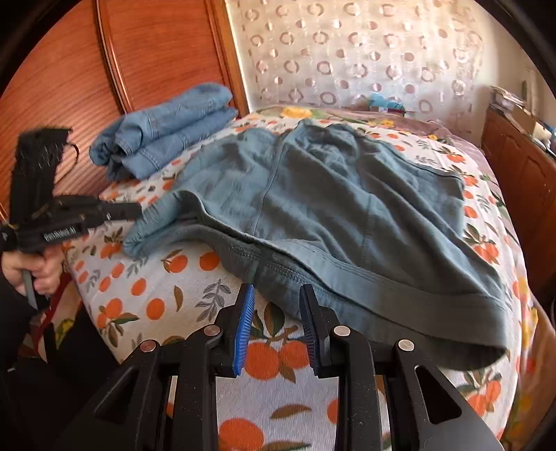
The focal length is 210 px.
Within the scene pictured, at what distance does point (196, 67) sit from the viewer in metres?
0.78

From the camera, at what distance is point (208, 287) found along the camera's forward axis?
0.506 feet

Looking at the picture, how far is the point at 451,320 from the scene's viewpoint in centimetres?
10.1

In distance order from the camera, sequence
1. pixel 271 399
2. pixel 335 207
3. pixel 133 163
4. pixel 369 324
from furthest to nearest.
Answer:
pixel 133 163
pixel 335 207
pixel 369 324
pixel 271 399

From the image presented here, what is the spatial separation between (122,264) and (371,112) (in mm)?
1366

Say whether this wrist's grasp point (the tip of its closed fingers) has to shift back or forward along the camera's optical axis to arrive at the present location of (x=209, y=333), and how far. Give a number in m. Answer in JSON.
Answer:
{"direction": "back", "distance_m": 0.059}

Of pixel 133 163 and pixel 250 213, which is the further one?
pixel 133 163

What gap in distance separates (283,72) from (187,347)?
7.052 ft

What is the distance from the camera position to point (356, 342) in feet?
0.21

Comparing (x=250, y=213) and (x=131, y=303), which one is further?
(x=250, y=213)

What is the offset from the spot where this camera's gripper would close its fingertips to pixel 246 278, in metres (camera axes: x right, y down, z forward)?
(-0.021, -0.007, 0.024)

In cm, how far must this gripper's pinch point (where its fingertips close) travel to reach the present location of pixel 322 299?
3.0

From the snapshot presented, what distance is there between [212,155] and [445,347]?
33.4 centimetres

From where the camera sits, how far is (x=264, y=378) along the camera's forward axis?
104 millimetres

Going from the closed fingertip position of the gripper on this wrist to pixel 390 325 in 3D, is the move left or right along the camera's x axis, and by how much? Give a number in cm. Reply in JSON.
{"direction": "right", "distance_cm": 7.2}

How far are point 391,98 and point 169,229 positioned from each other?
6.373 ft

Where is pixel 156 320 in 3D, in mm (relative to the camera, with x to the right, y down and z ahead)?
(-90, 63, 138)

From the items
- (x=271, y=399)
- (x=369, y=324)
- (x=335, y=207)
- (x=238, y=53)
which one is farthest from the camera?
(x=238, y=53)

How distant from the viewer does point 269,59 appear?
4.885ft

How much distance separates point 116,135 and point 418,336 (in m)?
0.49

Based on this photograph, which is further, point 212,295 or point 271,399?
point 212,295

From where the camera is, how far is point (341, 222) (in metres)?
0.17

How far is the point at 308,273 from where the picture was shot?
14.0cm

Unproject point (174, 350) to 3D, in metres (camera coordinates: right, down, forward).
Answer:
(-0.036, 0.041, 0.065)

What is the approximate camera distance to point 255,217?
19.6cm

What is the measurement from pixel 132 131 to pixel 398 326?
43.1cm

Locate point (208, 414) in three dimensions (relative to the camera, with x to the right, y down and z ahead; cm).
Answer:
(-1.6, 4.3, 3.8)
